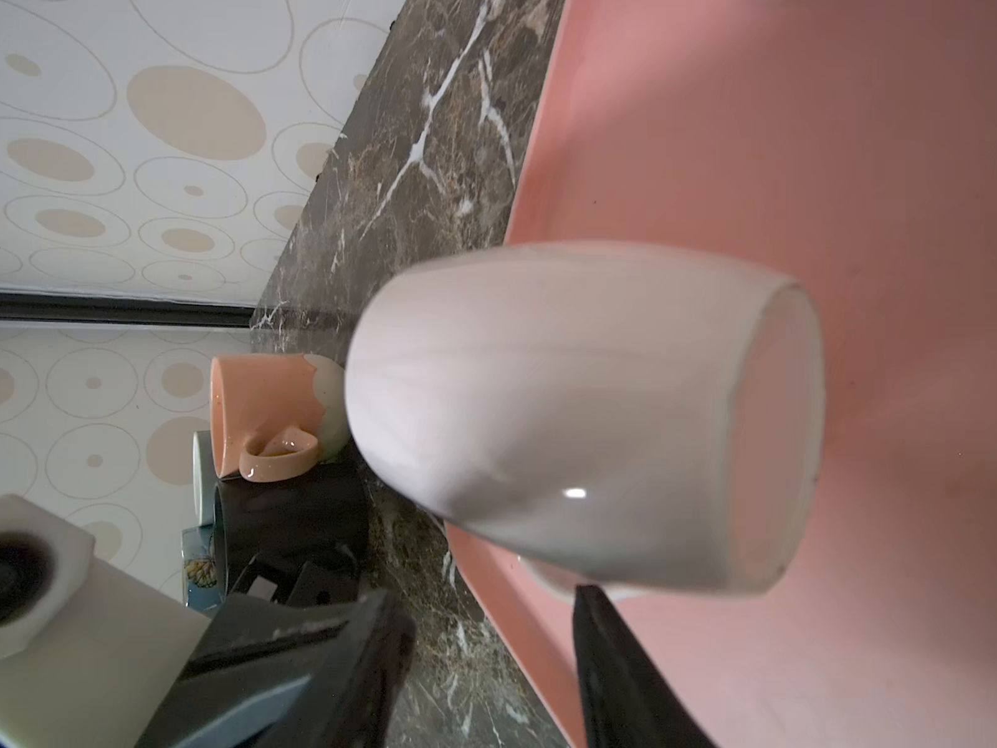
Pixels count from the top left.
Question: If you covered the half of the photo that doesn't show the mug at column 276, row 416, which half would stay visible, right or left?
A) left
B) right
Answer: A) left

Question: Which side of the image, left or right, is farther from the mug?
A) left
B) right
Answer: B) right

